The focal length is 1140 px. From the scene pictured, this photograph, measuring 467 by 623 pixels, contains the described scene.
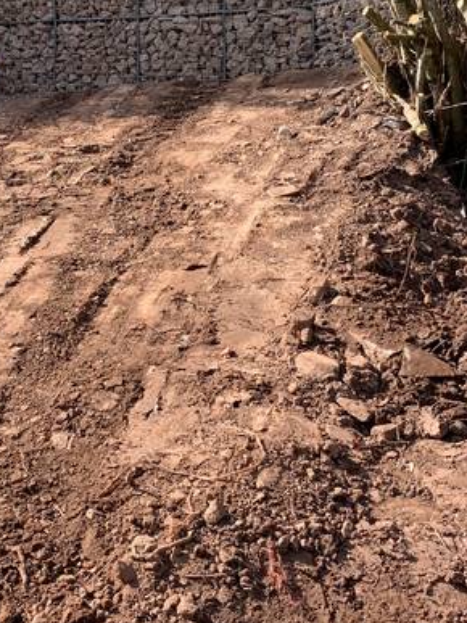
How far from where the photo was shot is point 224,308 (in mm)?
5042

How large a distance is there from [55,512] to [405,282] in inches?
85.2

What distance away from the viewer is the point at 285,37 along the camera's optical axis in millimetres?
8442

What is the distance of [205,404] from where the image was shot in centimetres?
434

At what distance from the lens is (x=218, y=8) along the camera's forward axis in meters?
8.58

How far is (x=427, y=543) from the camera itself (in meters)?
3.73

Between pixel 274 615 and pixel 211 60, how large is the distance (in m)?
5.92

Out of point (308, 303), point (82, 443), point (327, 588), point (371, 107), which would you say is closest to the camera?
point (327, 588)

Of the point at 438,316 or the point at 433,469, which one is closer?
the point at 433,469

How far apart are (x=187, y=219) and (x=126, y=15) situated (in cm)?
340

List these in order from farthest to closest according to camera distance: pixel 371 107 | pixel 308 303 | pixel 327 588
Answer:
pixel 371 107 > pixel 308 303 > pixel 327 588

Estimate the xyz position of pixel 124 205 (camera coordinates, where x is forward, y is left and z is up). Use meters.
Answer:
(6.26, 0.60, 0.59)

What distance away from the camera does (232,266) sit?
5398mm

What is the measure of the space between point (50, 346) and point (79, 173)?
7.08ft

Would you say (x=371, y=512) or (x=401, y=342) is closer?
(x=371, y=512)

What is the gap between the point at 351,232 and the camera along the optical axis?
5.48m

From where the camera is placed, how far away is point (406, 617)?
3.43 m

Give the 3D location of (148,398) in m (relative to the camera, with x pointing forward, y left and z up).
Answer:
(4.42, 0.33, -0.34)

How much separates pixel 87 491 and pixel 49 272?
1.93 metres

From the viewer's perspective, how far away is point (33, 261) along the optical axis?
18.7ft

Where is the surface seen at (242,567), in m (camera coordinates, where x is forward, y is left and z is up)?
(3.54, -0.02, -0.78)

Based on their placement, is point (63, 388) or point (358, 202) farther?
point (358, 202)

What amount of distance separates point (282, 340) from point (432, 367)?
60 centimetres
